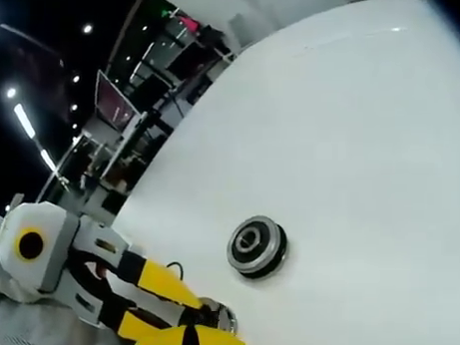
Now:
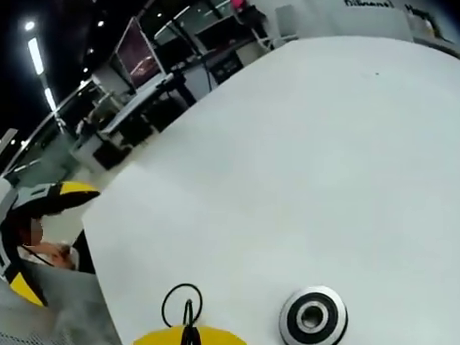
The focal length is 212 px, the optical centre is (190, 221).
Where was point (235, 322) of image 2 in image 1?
[206, 275]
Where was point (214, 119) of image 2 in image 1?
[186, 140]
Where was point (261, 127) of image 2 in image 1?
[219, 132]
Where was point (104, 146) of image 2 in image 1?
[110, 195]
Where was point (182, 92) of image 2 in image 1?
[161, 126]
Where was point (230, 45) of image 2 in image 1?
[200, 70]
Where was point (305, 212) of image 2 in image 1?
[249, 178]
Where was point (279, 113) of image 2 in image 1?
[232, 115]
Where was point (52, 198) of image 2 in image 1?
moved
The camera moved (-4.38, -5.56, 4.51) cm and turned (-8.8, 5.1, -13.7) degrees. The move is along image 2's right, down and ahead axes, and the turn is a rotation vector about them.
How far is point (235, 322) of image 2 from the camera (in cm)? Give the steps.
Match in image 1: (206, 275)
Lens distortion: too large to triangulate
Depth: about 14.1 cm
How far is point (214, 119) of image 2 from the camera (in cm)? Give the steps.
Match in image 1: (186, 140)
Lens distortion: too large to triangulate
Depth: about 40.0 cm
